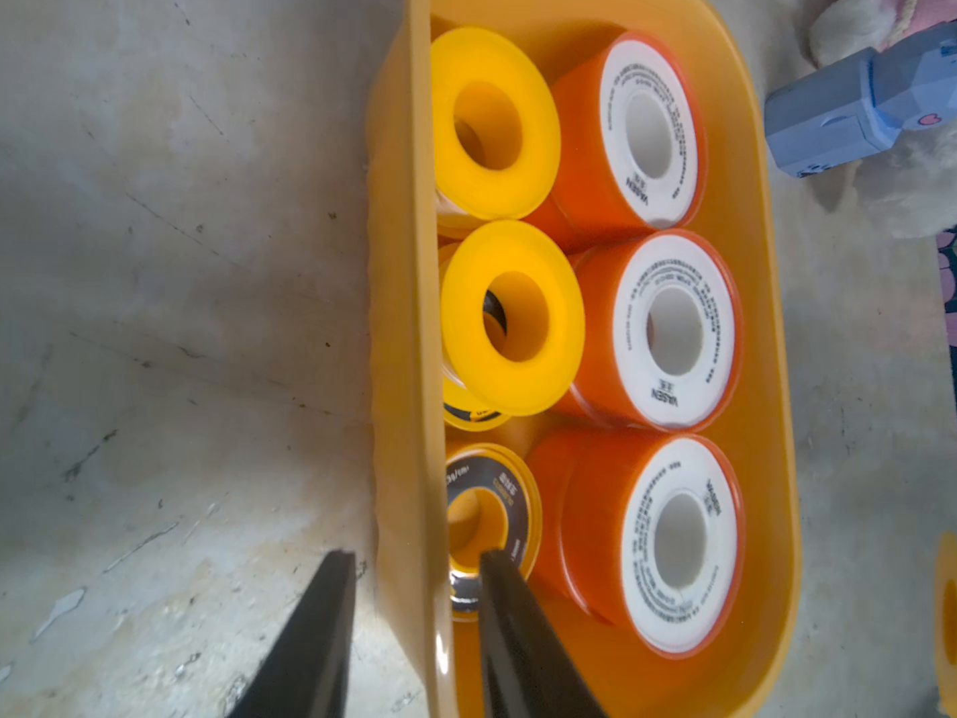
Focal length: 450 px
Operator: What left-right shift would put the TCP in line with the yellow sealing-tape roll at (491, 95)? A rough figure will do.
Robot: Right 2 cm
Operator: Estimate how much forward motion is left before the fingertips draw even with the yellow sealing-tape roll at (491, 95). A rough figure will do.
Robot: 10 cm
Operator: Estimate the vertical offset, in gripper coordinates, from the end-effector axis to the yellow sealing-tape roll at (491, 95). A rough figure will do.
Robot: Up 8 cm
